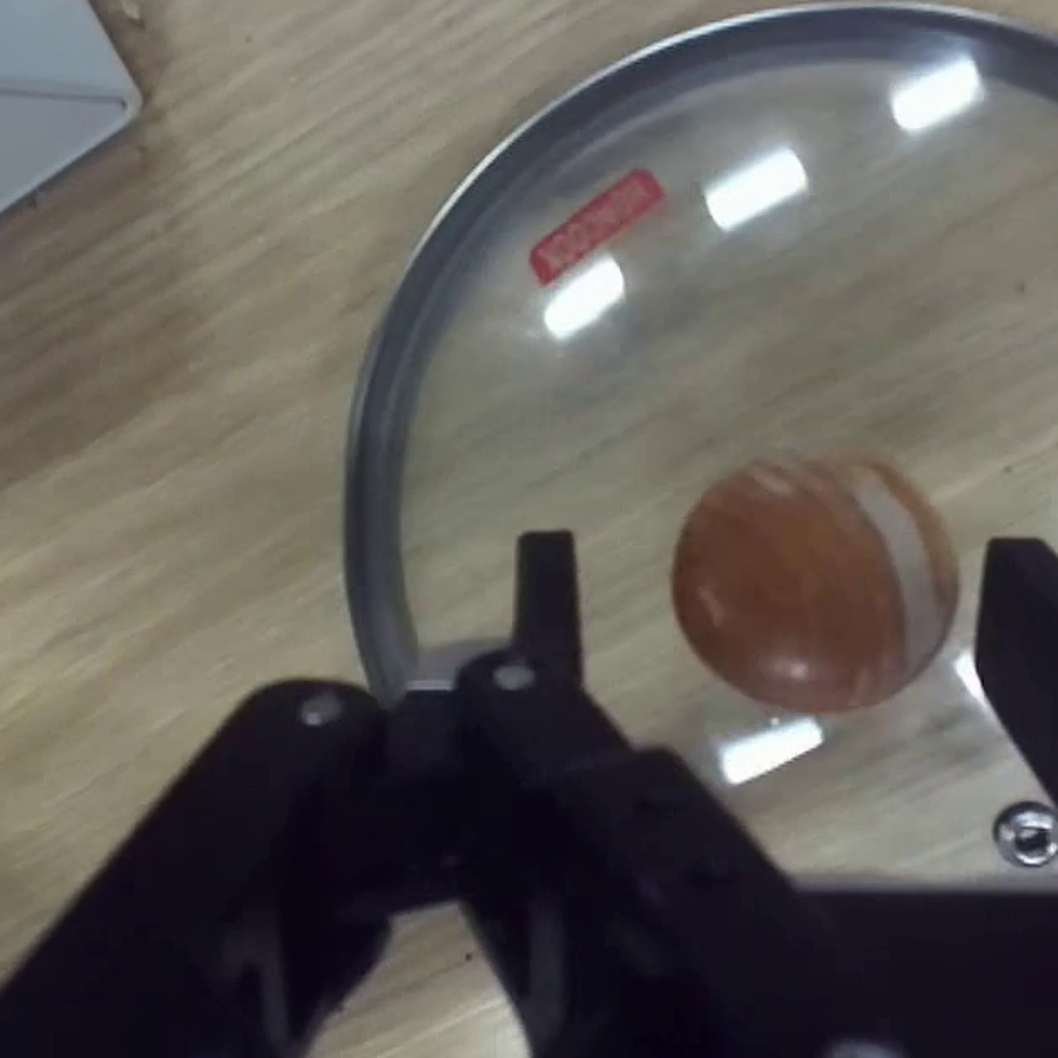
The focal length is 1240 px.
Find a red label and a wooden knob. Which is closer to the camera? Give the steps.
Red label: pixel (629, 196), depth ≈ 21.2 cm
Wooden knob: pixel (816, 550), depth ≈ 17.1 cm
Comparison: 17.1 < 21.2
Closer: wooden knob
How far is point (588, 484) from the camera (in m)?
0.22
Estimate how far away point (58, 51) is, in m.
0.20
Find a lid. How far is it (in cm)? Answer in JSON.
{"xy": [870, 302], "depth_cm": 20.6}
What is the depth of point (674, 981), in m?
0.08
